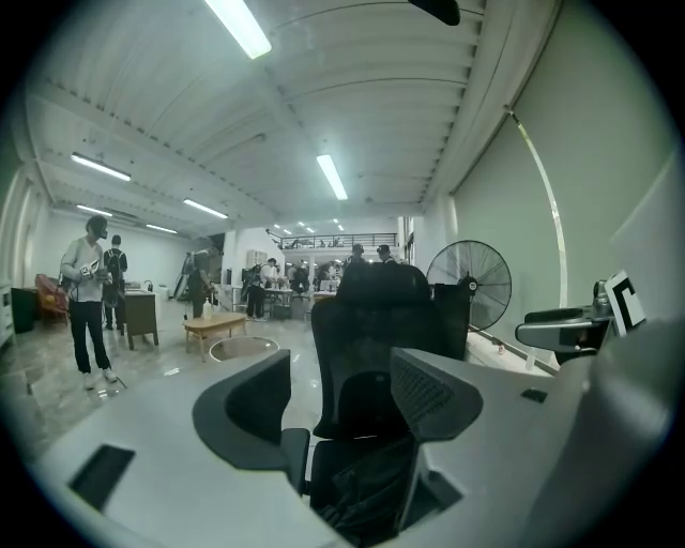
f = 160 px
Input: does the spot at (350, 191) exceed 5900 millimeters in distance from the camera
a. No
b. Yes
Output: a
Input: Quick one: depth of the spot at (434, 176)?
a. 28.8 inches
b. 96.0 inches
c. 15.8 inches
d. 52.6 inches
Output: b
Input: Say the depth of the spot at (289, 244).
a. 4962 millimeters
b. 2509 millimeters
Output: a
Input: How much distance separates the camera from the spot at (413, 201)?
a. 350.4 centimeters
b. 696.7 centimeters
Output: a
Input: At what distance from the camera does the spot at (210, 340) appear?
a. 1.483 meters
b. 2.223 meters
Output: b
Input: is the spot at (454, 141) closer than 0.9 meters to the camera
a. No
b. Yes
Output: a
